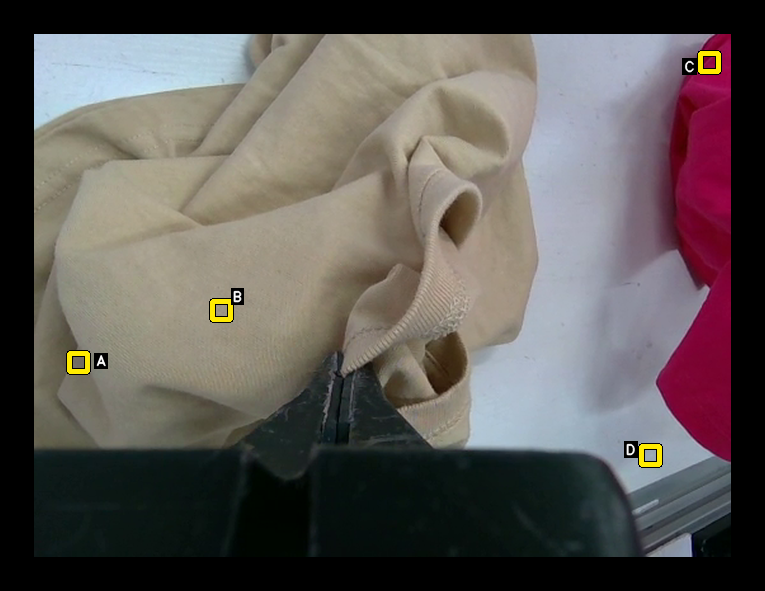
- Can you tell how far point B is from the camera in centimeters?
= 17
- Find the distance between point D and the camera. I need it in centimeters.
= 39
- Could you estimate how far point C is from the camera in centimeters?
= 39
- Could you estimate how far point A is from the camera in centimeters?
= 18
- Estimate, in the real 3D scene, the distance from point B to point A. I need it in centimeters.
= 7
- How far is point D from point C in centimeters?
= 31
